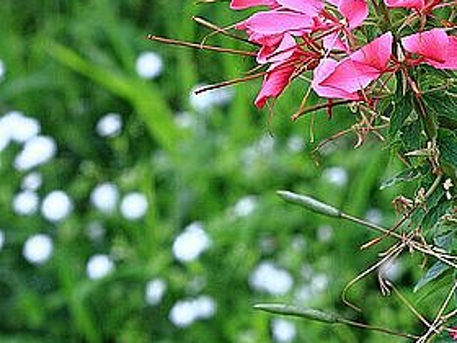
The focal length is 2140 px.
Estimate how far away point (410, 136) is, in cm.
85.3
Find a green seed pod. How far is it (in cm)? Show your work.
Pixel: (297, 312)
Edges: (253, 306), (341, 320)
Size in the image = √((341 - 253)² + (320 - 306)²) = 89 px
Physical size ≈ 3.8 cm
Distance from the camera = focal length × physical size / size in the image = 2140 × 3.8 / 89 = 91.4 cm
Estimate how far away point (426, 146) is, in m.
0.854
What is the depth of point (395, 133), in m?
0.856
